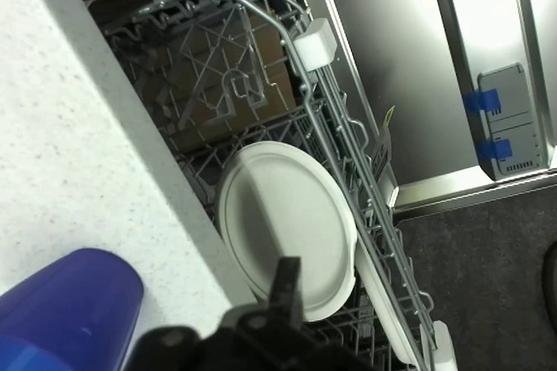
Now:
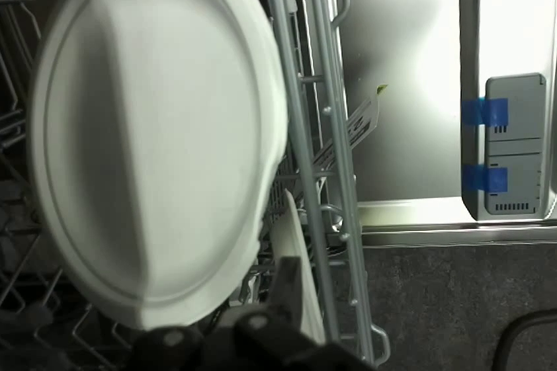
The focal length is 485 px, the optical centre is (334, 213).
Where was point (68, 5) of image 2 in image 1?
[228, 176]
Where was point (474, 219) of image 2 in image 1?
[493, 180]
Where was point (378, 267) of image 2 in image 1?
[428, 225]
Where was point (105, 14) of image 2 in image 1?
[248, 175]
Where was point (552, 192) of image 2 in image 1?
[550, 147]
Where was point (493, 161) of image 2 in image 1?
[496, 136]
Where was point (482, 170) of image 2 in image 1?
[490, 144]
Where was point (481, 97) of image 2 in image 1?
[476, 90]
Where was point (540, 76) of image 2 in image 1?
[518, 65]
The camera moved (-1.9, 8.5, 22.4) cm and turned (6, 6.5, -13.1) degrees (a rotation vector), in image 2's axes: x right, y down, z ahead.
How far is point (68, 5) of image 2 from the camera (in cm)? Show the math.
Match in image 1: (228, 176)
Lens distortion: small
Corrected for the turn = (228, 176) rotated by (-6, -6.5, 13.1) degrees = (176, 196)
Shift in y = 196 − 5 = 191 px
Pixels from centre = 196 − 213 = -17 px
Depth = (focal length × move down − pixels from centre × move ahead) ÷ shift = (485 × 8.5 − (-17) × 22.4) ÷ 191 = (4122.5 − (-380.8)) ÷ 191 = 4503.3 ÷ 191 = 23.6 cm
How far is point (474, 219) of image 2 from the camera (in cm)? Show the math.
Match in image 1: (493, 180)
Lens distortion: small
Corrected for the turn = (493, 180) rotated by (-6, -6.5, 13.1) degrees = (432, 260)
Shift in x = 432 − 474 = -42 px
Pixels from centre = 432 − 334 = 98 px
Depth = (focal length × move right − pixels from centre × move ahead) ÷ shift = (485 × (-1.9) − 98 × 22.4) ÷ (-42) = (-921.5 − 2195.2) ÷ (-42) = -3116.7 ÷ (-42) = 74.2 cm
